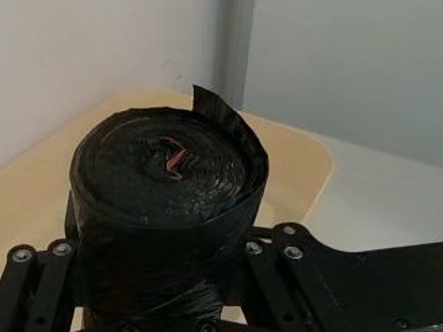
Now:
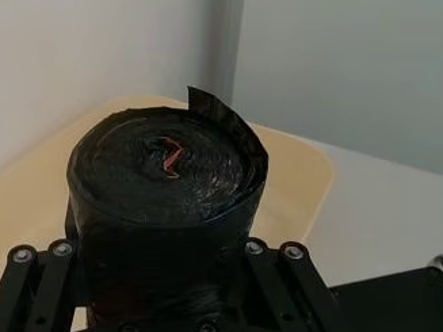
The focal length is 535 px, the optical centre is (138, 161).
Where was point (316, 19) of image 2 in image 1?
[326, 16]
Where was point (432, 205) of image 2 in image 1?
[436, 199]
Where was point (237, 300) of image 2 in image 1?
moved
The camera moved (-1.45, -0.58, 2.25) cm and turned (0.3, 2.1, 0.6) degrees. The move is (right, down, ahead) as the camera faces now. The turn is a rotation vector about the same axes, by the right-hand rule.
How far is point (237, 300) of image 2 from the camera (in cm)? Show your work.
In image 1: it moved, so can't triangulate
Estimated depth: about 15.4 cm
